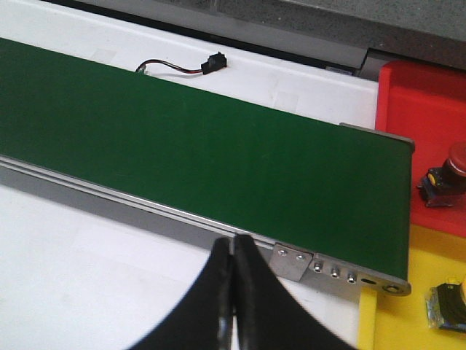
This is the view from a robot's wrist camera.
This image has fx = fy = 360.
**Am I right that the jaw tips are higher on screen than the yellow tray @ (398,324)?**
yes

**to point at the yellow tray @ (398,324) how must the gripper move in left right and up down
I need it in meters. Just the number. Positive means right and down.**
[0.151, 0.184]

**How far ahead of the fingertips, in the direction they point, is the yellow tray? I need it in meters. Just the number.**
0.166

